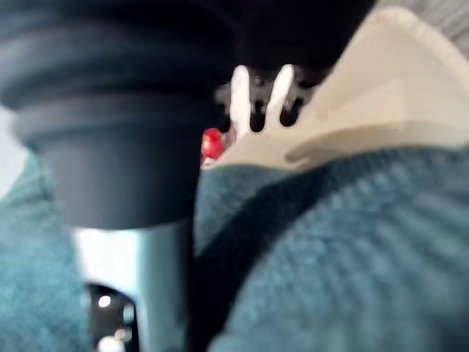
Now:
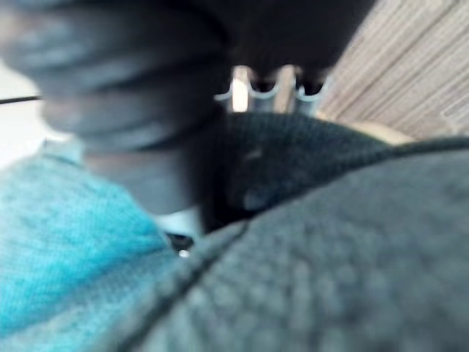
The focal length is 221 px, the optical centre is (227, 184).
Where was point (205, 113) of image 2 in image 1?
on the gripper
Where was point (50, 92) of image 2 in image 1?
moved
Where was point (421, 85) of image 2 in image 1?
out of view
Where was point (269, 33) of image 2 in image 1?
on the gripper
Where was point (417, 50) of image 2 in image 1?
out of view
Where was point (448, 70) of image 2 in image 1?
out of view
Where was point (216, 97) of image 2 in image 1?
on the gripper
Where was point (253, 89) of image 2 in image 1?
on the gripper
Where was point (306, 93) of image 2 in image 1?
on the gripper
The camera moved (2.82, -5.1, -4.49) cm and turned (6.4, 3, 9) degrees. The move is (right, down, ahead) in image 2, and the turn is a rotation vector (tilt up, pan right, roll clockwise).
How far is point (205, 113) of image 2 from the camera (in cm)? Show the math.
Same point in image 1: it moves with the camera, so can't triangulate
Estimated depth ~ 6.2 cm
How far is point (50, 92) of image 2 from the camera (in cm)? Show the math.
Same point in image 1: it moved, so can't triangulate
Estimated depth ~ 5.2 cm
